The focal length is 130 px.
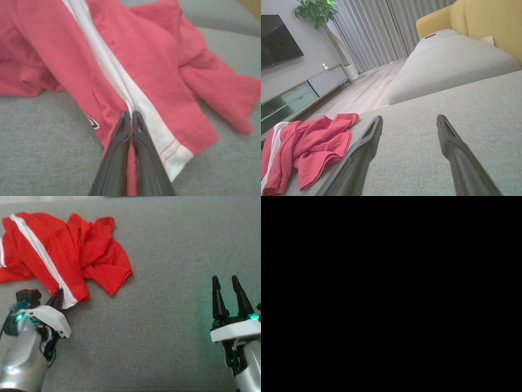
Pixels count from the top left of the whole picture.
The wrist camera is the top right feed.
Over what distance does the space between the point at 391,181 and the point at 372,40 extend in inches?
153.96

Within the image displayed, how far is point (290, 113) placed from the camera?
79.09 inches

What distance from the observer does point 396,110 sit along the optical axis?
357 millimetres

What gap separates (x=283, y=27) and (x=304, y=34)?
1.392ft

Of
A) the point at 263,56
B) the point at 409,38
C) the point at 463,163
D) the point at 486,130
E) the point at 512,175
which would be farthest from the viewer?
the point at 409,38

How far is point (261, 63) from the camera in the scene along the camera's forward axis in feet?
6.61

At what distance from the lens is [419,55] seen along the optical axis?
968 mm

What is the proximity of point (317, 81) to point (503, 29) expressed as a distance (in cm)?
256.4

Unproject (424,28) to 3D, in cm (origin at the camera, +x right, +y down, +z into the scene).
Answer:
(62.3, -128.2, 251.7)

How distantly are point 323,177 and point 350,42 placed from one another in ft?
13.44

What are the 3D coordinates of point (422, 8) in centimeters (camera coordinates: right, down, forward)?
(70.7, -200.6, 310.1)

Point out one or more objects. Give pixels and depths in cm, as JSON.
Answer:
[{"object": "potted plant", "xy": [315, 10], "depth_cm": 293.3}, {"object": "wooden floor", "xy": [361, 95], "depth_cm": 207.7}, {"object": "low TV cabinet", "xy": [287, 101], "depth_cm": 196.8}, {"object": "garment", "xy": [307, 144], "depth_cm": 31.5}]

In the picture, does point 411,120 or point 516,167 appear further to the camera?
point 411,120

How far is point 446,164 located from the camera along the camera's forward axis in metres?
0.16

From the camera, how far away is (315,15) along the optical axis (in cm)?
296.1

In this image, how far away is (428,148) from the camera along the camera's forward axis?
19.2 centimetres

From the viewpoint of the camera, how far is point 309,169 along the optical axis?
25.8cm

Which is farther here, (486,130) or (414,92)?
(414,92)
